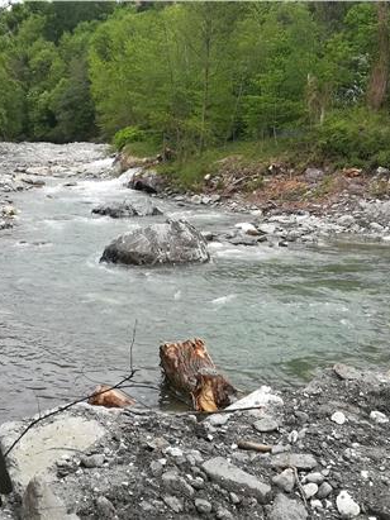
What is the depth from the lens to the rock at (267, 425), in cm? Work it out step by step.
Opposite edges: (252, 424), (279, 424)
Physical size across the line of sight ≈ 26.5 cm
Apparent size = 279 − 252 = 27 px
Focal length ≈ 600 px
Depth = focal length × physical size / apparent size = 600 × 26.5 / 27 = 588.9 cm
